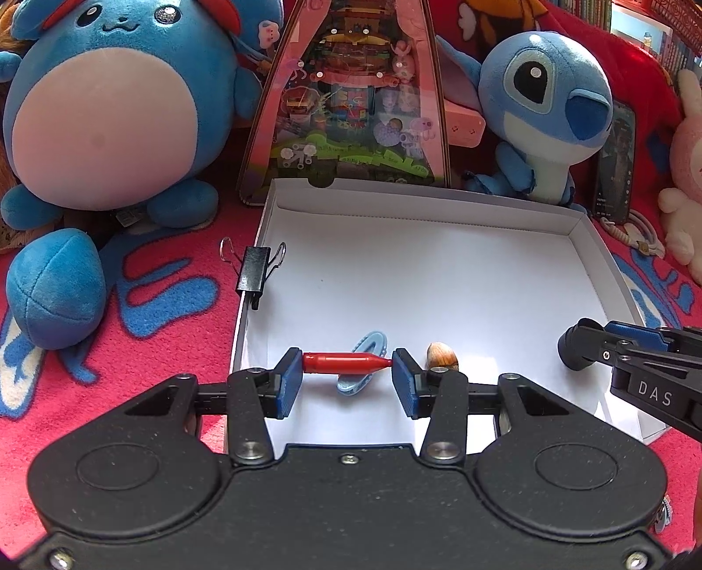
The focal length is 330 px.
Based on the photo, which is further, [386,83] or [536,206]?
[536,206]

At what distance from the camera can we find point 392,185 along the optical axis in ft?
0.812

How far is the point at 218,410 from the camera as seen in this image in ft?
0.308

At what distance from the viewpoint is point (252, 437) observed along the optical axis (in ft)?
0.211

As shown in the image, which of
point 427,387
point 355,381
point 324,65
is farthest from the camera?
point 324,65

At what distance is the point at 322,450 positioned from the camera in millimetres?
61

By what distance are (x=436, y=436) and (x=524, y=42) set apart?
281 millimetres

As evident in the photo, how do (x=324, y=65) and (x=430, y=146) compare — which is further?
(x=430, y=146)

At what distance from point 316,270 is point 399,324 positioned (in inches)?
2.64

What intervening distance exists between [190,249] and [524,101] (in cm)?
28.3

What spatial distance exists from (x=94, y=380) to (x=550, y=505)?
22.7 cm

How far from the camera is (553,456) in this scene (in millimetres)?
50

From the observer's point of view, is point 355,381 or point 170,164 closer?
point 355,381

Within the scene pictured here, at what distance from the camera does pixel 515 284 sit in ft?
0.777

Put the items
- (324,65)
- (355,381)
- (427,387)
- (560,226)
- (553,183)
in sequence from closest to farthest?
(427,387) → (355,381) → (324,65) → (553,183) → (560,226)

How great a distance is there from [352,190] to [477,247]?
0.113 meters

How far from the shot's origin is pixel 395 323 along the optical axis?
0.205 meters

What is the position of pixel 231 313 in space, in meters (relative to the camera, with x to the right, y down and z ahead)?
(-0.075, 0.024, 0.200)

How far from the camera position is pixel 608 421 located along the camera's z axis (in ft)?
0.553

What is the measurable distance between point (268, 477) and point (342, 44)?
0.769 feet

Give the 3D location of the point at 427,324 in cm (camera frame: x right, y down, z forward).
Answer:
(5.1, 3.2, 20.7)

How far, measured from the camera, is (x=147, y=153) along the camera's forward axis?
0.175 m

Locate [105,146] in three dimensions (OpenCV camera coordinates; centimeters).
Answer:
(-15.4, -8.3, 15.3)
